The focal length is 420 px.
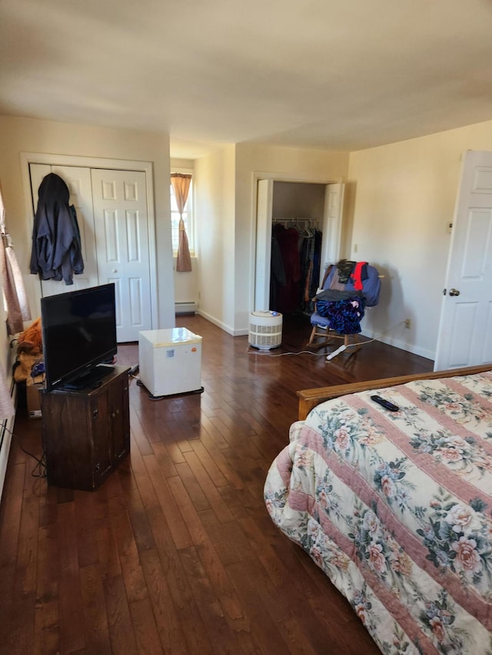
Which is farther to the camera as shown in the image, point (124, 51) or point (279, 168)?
point (279, 168)

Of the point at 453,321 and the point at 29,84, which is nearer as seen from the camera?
the point at 29,84

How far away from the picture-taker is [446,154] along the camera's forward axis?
4266mm

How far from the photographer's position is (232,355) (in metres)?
4.68

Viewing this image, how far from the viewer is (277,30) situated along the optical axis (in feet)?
6.70

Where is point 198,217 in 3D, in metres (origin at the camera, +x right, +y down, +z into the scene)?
(-0.72, -1.68, 6.45)

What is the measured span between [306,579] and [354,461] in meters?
0.63

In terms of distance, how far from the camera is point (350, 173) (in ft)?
18.5

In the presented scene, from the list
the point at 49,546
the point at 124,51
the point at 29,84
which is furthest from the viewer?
the point at 29,84

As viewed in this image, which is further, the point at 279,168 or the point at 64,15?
the point at 279,168

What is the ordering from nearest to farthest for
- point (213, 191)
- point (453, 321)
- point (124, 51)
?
point (124, 51) → point (453, 321) → point (213, 191)

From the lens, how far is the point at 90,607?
160cm

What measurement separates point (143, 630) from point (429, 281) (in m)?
4.20

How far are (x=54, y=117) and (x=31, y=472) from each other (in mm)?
3312

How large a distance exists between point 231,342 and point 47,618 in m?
3.82

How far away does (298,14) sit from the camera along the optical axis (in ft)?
6.19

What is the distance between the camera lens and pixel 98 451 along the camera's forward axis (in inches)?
89.3

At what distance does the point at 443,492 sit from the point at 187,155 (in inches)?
226

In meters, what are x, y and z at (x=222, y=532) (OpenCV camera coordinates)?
(-0.11, 0.98, 2.01)

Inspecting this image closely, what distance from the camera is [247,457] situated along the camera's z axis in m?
2.66

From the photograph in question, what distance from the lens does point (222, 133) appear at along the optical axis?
4383mm

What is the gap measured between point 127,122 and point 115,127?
1.07ft

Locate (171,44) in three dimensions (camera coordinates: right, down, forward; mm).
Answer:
(-395, -1494, 2219)
